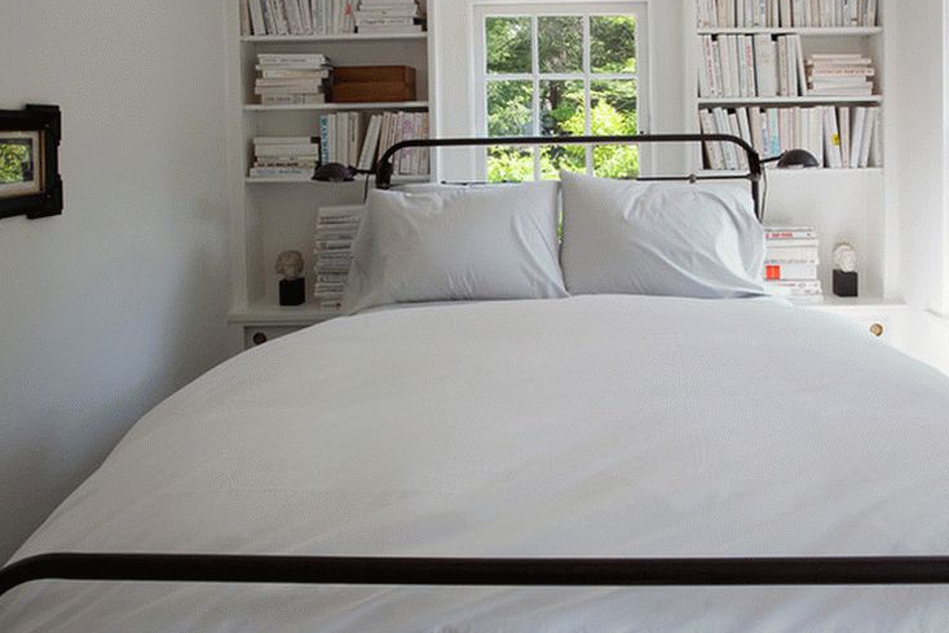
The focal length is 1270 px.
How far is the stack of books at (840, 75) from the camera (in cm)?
468.8
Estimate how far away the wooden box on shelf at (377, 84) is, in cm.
466.8
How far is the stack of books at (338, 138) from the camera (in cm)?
469.5
